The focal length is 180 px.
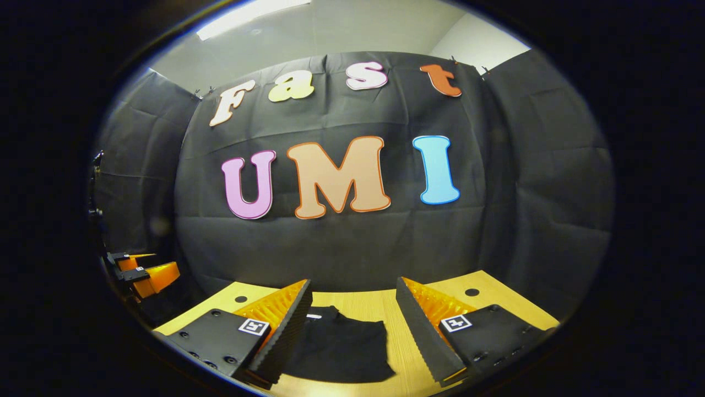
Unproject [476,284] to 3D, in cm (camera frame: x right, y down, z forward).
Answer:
(47.9, 29.4, 51.0)

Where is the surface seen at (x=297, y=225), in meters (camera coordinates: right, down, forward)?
(-0.191, 0.041, 0.652)

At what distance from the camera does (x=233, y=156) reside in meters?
0.657

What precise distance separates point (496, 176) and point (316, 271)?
2.907ft

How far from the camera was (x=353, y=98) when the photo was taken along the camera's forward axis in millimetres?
610

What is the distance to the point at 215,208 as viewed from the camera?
678 mm

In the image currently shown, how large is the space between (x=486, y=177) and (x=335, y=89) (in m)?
0.778

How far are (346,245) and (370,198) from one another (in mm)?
205

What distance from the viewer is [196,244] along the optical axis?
698mm

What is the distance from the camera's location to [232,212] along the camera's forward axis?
2.200ft

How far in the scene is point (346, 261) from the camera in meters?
0.645

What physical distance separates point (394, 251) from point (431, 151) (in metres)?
0.447

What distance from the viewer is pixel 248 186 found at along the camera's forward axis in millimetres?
661

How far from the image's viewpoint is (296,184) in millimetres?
642

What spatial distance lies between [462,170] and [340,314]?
730mm

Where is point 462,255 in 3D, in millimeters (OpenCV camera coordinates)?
(449, 176, 604)

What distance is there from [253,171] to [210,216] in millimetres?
343

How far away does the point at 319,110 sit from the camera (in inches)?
24.42
